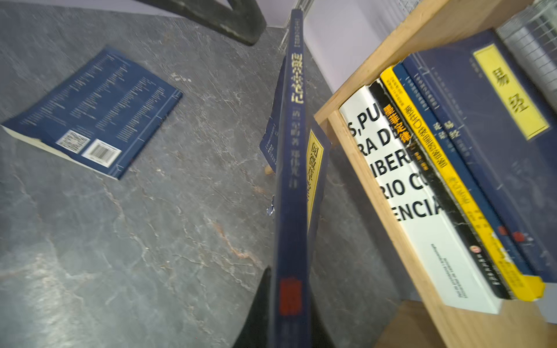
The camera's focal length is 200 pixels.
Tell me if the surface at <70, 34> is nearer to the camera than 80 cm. yep
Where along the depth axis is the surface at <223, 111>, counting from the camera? about 41.4 cm
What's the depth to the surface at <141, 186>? about 30.1 cm
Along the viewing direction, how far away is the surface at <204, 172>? about 35.0 cm
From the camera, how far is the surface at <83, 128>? about 28.4 cm
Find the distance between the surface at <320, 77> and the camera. about 61.5 cm
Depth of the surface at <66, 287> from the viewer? about 23.2 cm
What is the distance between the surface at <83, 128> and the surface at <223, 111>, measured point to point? about 21.9 cm
